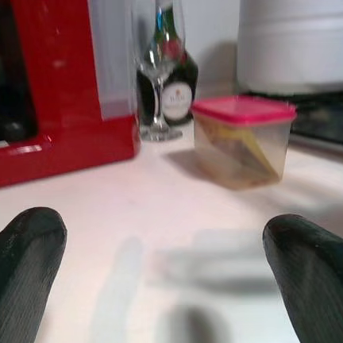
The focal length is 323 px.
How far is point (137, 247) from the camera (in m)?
0.212
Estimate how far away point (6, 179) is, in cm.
32.6
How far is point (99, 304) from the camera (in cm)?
16.8
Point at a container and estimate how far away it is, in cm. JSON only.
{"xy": [244, 138], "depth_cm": 25.8}
